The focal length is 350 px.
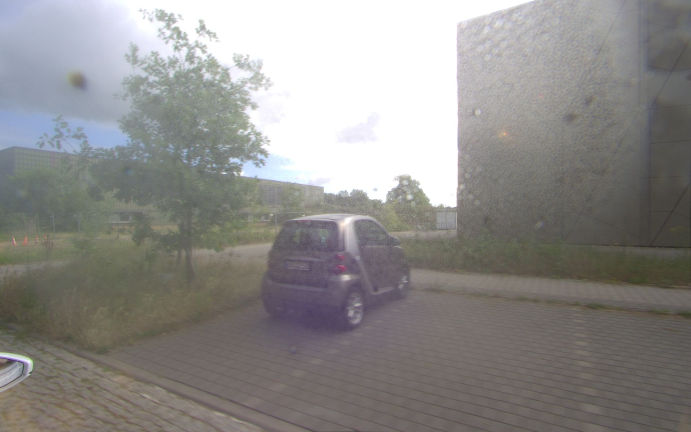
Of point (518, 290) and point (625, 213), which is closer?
point (518, 290)

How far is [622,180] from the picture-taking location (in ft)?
44.1

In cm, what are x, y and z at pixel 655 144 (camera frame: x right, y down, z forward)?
(1133, -273, 1294)

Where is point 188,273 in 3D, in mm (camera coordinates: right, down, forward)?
(-3266, 1010, 7310)

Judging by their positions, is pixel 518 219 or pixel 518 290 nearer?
pixel 518 290

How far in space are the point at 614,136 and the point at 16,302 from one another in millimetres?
18128

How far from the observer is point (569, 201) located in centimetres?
1433

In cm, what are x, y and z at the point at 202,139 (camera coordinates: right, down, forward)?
(-289, -160, 711)

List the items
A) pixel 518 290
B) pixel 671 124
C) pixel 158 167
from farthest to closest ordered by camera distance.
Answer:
pixel 671 124, pixel 518 290, pixel 158 167

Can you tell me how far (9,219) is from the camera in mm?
31904

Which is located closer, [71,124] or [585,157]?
[71,124]

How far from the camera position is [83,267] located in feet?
28.9

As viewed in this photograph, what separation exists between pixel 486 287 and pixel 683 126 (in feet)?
37.8

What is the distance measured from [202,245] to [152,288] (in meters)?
1.16

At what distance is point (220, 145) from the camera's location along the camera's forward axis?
745cm

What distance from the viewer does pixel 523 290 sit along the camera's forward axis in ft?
22.7

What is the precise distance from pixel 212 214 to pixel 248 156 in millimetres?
1441

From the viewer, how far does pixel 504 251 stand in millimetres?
9210

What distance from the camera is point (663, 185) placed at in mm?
12835

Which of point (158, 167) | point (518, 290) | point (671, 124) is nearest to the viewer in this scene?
point (158, 167)

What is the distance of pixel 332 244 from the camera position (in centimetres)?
483

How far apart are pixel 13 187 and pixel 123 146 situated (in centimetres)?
4425

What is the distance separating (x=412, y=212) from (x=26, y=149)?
200 feet
